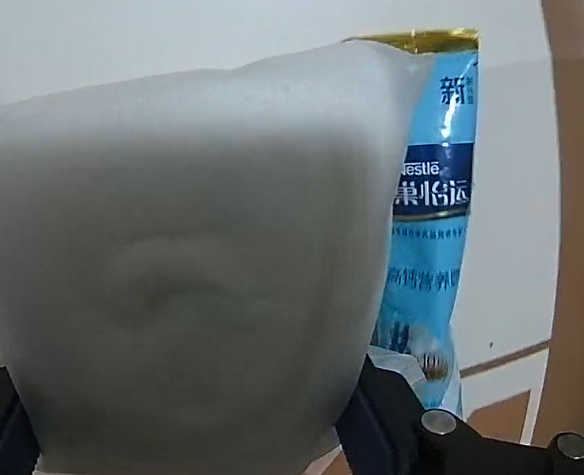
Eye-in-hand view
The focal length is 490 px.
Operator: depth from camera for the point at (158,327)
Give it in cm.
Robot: 7.9 centimetres
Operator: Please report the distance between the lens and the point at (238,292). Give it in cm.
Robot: 7.8 centimetres
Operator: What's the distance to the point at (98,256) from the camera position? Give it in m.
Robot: 0.072 metres
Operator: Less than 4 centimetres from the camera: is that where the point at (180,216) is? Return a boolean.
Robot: false
